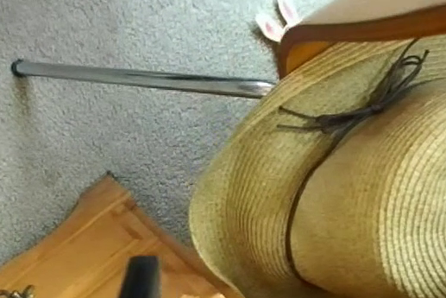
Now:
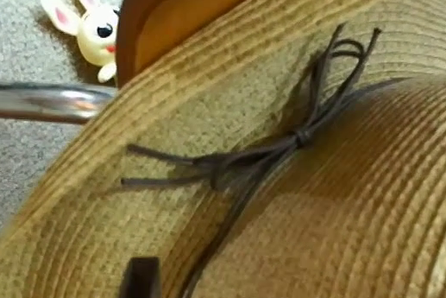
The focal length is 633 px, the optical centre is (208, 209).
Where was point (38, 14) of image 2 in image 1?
[253, 27]
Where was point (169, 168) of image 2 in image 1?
[304, 121]
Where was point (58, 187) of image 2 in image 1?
[246, 126]
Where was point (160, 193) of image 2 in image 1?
[298, 134]
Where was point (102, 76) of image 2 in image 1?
hidden
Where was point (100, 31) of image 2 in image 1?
hidden
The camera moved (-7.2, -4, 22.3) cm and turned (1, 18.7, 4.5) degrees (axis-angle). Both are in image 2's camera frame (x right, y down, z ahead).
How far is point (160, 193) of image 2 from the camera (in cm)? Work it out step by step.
Same point in image 1: (298, 134)
Lens distortion: small
With the camera's turn undone = (298, 134) rotated by (-1, -18.7, -4.5) degrees = (84, 146)
Shift in x = 84 - 160 = -76 px
Pixels from centre = 84 - 208 = -124 px
Depth = (focal length * move right - pixels from centre * move ahead) / shift = (633 * (-7.2) - (-124) * 22.3) / (-76) = (-4557.6 - (-2765.2)) / (-76) = -1792.4 / (-76) = 23.6 cm
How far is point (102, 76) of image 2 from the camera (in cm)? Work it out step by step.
Same point in image 1: hidden, so can't triangulate
Estimated depth ≈ 61.0 cm
